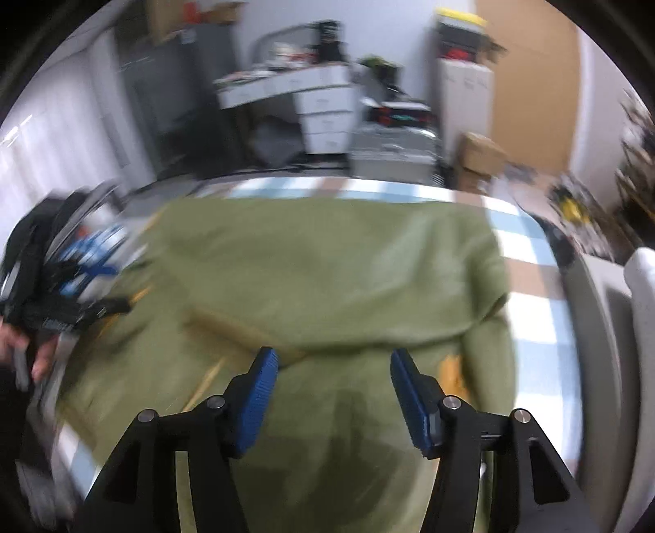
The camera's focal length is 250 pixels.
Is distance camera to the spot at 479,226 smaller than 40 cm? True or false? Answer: True.
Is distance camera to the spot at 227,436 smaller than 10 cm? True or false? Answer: True.
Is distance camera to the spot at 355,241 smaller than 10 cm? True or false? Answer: False.
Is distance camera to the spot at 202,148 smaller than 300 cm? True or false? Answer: True.
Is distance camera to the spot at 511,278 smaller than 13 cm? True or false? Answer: False.
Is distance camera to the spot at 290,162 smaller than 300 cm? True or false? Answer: True.
